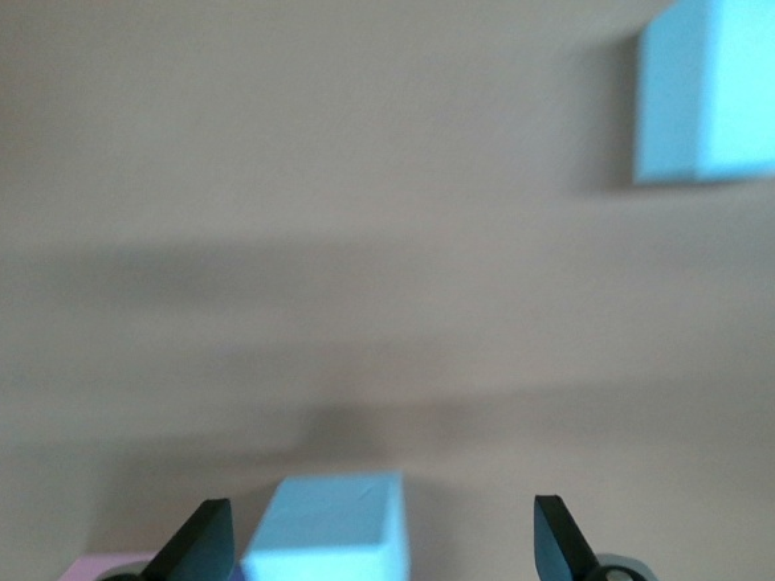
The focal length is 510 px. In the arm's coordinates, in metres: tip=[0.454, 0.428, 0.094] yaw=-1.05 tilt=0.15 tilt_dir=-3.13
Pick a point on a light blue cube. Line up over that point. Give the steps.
Light blue cube: pixel (329, 551)
Where the gripper would land: (408, 392)
Error right in the image ≈ -0.029 m
Error up in the image ≈ -0.046 m
Image right, in the arm's axes = (cos(yaw), sin(yaw)) = (cos(-1.05), sin(-1.05)) = (0.498, -0.867)
Image up, in the arm's axes = (-sin(yaw), cos(yaw)) = (0.867, 0.498)
Move = error right · image right + error up · image up = -0.029 · (0.498, -0.867) + (-0.046) · (0.867, 0.498) = (-0.054, 0.002) m
Target = tip + move = (0.454, 0.428) + (-0.054, 0.002) = (0.400, 0.430) m
Length of the move = √((-0.054)² + 0.002²) = 0.054 m
Lined up before moving (within 0.02 m)? 0.054 ≥ 0.02, so no
